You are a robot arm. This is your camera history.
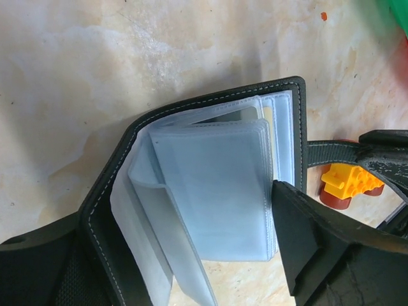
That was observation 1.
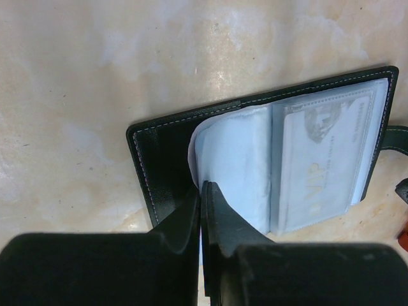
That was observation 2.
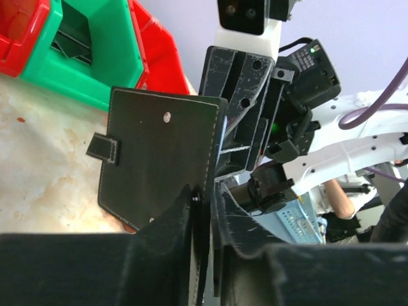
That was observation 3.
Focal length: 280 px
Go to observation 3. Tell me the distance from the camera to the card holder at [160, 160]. About 152 mm.
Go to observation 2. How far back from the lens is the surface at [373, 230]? About 251 mm.
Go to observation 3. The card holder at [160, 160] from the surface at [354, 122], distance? About 308 mm.
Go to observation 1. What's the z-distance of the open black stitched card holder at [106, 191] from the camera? About 109 mm.
